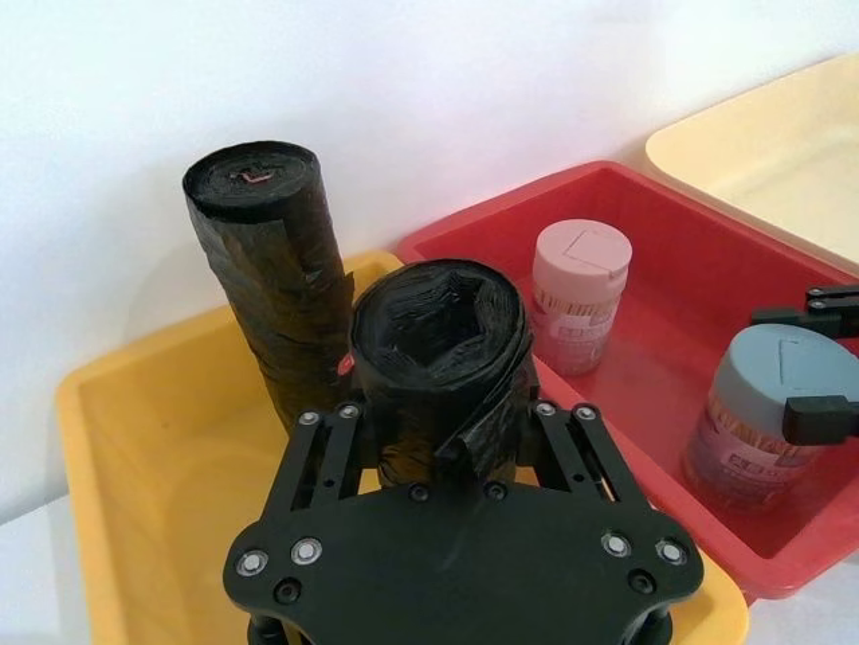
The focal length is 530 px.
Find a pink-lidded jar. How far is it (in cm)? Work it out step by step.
Pixel: (583, 255)
Endpoints: (533, 289), (617, 305)
Size in pixels = sqrt((617 - 533)^2 + (305 - 289)^2) = 86 px
Actual size: about 4.6 cm
Depth = focal length * actual size / size in pixels = 530 * 4.6 / 86 = 28.3 cm
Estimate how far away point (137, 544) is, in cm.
22.0
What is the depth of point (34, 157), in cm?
19.7
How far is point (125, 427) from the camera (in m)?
0.269
